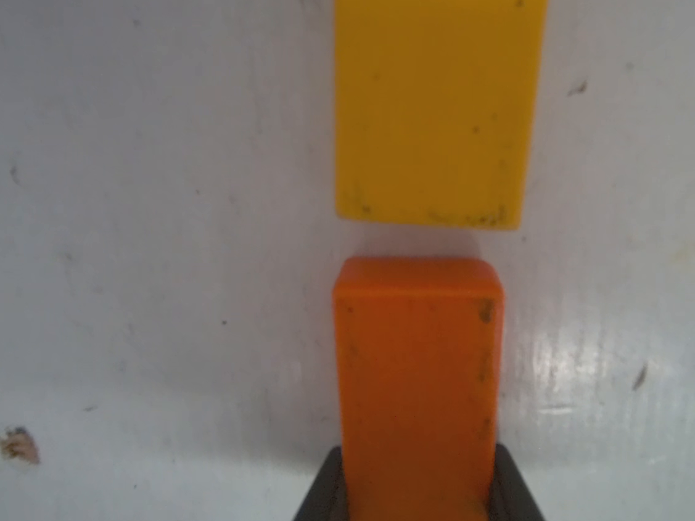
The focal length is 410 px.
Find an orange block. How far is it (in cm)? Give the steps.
Position in the image: (423, 449)
Edge pixels: (341, 413), (496, 413)
Size in pixels = 496 - 341 = 155 px
True size ≈ 2.7 cm
Distance = focal length × true size / size in pixels = 410 × 2.7 / 155 = 7.1 cm
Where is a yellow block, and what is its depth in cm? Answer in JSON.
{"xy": [415, 0], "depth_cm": 5.8}
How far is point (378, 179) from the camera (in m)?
0.064
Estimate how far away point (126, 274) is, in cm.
8.3
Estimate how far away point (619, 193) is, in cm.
7.3
